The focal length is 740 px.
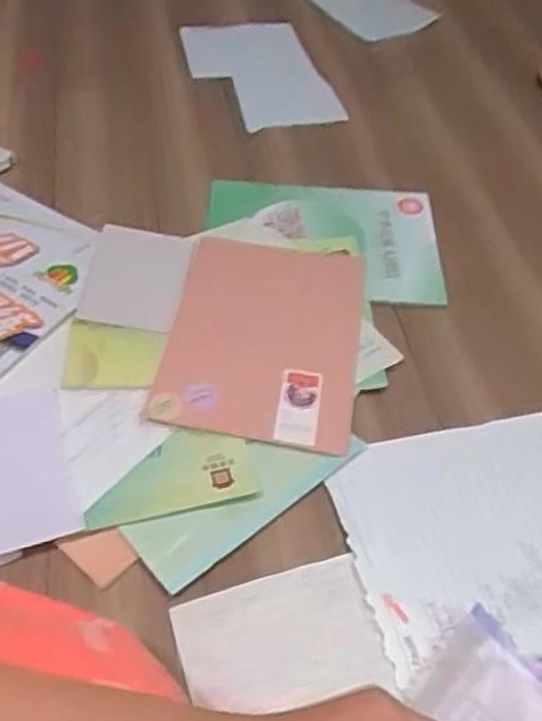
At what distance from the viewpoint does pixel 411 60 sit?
113.9cm

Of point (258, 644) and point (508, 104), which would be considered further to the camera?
point (508, 104)

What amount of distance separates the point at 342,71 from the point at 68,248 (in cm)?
63.7

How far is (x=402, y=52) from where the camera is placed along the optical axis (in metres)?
1.144

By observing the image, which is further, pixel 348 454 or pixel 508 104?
pixel 508 104

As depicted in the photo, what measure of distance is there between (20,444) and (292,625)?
0.266 metres

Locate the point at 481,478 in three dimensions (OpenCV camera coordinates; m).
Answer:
(0.181, 0.101, 0.638)

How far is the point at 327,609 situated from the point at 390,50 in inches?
35.92

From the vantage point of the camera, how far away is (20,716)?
30.5 cm

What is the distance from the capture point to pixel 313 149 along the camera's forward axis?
120.3cm

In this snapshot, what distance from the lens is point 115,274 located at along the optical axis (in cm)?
74.3

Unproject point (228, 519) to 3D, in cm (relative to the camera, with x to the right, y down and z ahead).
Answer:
(-3.4, 12.7, 59.5)

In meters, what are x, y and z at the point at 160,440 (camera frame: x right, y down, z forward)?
(-0.095, 0.069, 0.634)

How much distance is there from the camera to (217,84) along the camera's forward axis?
1.069 m

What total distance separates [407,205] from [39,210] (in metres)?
0.423

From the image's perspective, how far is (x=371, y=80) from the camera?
3.809 feet

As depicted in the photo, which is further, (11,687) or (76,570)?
(76,570)

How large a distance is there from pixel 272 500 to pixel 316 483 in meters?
0.041

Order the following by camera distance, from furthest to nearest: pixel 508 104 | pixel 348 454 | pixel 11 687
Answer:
pixel 508 104
pixel 348 454
pixel 11 687

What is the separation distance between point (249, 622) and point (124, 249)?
15.71 inches

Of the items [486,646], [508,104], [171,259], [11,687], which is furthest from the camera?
[508,104]

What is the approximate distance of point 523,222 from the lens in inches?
34.45

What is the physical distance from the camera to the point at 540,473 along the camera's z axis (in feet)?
2.121
